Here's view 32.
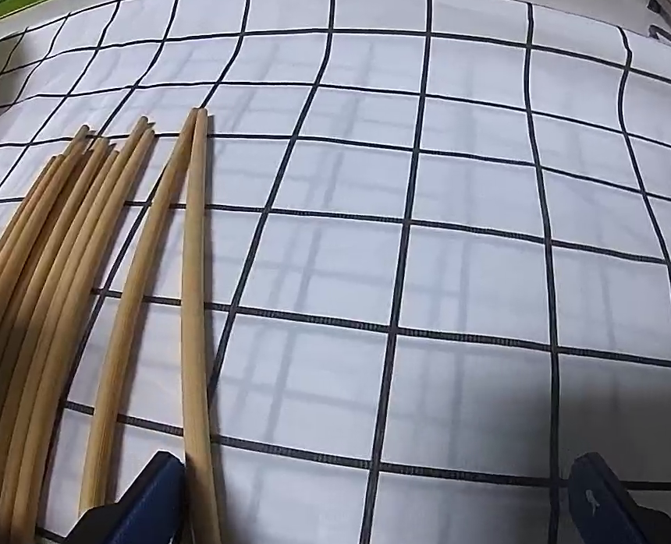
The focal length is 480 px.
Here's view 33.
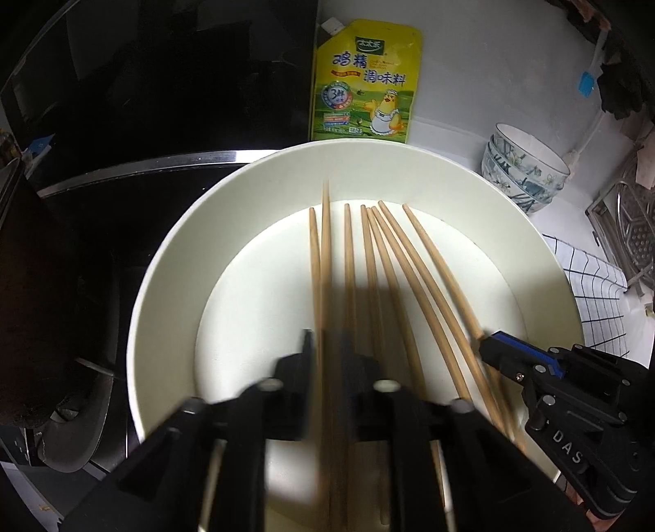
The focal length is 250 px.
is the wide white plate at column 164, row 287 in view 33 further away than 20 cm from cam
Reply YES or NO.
NO.
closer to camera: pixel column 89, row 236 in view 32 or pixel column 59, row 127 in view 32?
Pixel column 89, row 236 in view 32.
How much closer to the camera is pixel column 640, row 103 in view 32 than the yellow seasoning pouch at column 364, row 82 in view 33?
4.4 cm.
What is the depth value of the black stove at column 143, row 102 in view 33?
17.7 cm.
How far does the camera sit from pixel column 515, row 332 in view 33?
16.7 cm.
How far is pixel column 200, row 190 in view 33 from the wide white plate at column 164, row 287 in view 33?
16.6 cm.
